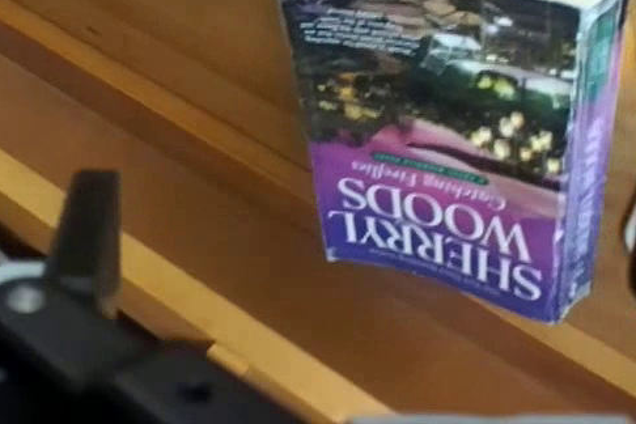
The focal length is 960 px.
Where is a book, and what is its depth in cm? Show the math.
Position in the image: (450, 16)
Edges: (296, 81), (609, 143)
Span in the image = √((609 - 296)² + (143 - 81)²) = 319 px
Real span ≈ 11.3 cm
Depth = focal length × real span / span in the image = 960 × 11.3 / 319 = 34.0 cm
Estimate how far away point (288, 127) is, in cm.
54.9
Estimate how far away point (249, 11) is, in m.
0.51
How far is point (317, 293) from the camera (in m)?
0.56
